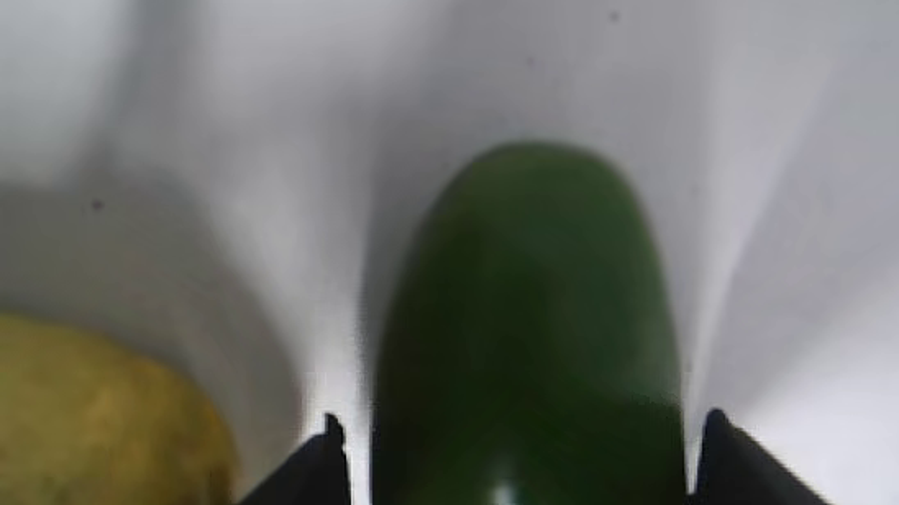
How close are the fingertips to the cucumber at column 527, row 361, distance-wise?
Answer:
2.3cm
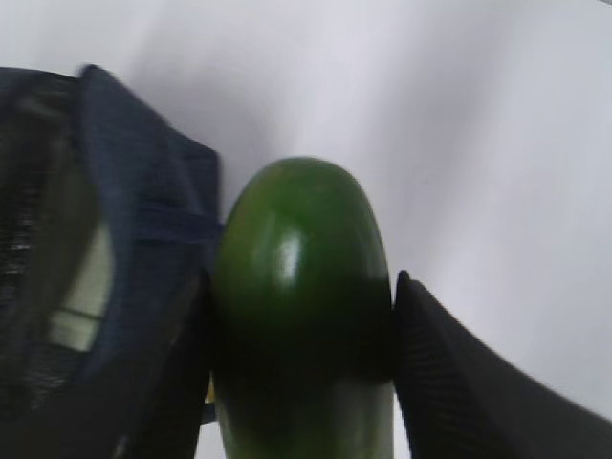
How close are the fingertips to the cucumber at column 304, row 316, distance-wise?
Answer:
1.9cm
